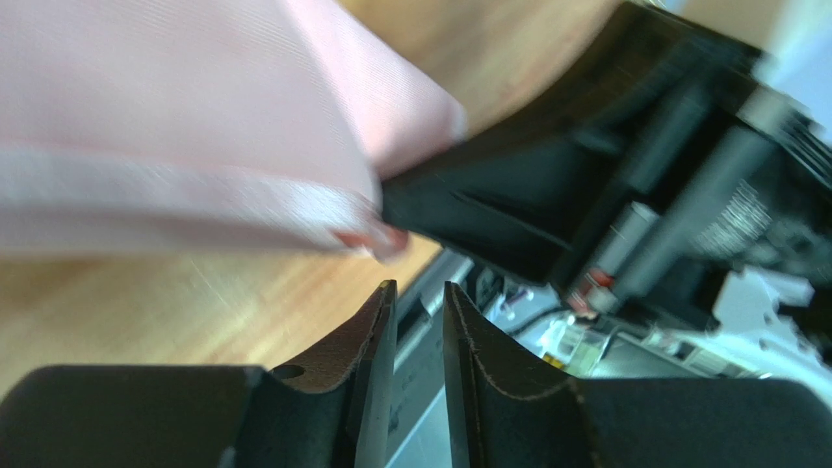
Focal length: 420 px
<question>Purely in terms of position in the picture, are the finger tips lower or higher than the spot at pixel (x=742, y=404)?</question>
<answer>Higher.</answer>
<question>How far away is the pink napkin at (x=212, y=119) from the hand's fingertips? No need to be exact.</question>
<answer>8 cm.</answer>
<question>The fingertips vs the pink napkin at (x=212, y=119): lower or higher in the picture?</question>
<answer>Lower.</answer>
